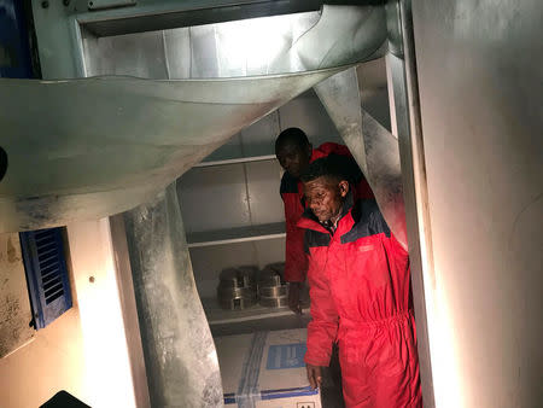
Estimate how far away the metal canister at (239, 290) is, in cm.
267.8
